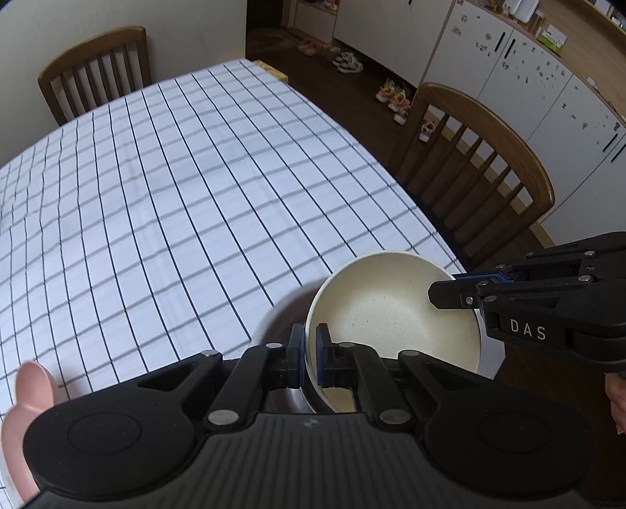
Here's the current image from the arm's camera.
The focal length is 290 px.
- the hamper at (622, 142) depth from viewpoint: not found
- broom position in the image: not in frame
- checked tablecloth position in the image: (196, 196)
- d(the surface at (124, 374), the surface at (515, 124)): 192.6cm
